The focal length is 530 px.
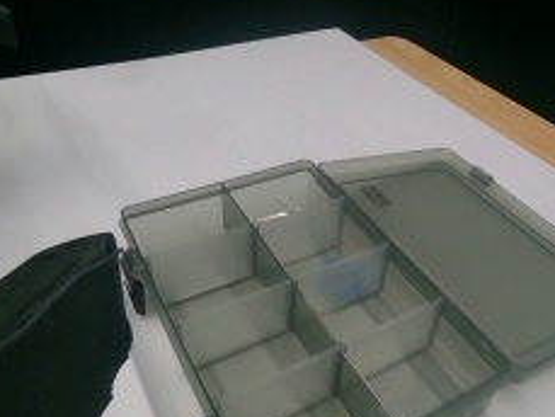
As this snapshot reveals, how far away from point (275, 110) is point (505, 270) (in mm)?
270

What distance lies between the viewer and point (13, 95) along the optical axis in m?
0.52

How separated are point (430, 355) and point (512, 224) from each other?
13.7cm

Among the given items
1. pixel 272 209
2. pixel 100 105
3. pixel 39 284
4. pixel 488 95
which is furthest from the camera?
pixel 488 95

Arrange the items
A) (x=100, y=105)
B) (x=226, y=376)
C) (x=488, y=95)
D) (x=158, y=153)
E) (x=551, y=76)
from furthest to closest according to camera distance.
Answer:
(x=551, y=76) → (x=488, y=95) → (x=100, y=105) → (x=158, y=153) → (x=226, y=376)

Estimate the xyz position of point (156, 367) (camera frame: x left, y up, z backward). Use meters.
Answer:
(0.063, -0.085, -0.287)

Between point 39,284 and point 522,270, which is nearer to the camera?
point 39,284

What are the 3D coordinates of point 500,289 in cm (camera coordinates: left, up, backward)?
(-14.0, -5.1, -31.6)

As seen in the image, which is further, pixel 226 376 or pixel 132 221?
pixel 132 221

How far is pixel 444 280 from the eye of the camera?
321 mm

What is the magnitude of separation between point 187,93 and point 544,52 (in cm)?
122.4

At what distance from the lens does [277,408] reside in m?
0.25

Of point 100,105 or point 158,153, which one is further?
point 100,105

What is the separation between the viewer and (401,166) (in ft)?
1.35

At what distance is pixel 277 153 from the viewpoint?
17.82 inches

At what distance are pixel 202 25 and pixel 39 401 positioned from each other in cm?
85.6

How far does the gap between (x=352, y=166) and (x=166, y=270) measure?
167mm

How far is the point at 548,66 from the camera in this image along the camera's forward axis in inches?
54.90

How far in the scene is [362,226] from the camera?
13.08 inches

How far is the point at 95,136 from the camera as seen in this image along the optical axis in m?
0.47

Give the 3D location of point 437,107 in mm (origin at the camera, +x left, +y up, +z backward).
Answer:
(-163, 102, -523)

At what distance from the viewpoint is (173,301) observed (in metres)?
0.32

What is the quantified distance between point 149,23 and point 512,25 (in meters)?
1.05
